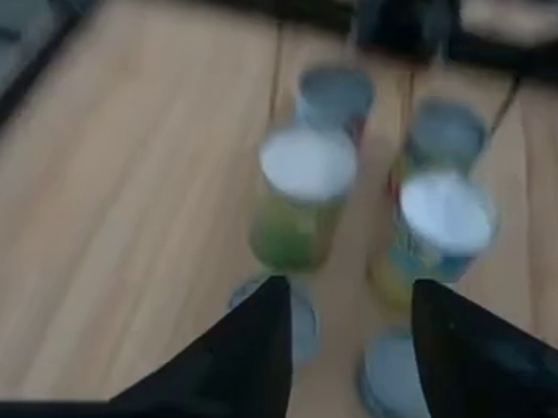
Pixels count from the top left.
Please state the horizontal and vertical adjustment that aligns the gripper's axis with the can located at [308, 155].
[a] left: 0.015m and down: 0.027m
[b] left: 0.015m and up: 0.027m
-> [a]
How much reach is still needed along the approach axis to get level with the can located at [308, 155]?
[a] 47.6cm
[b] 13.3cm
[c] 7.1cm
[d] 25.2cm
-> [d]
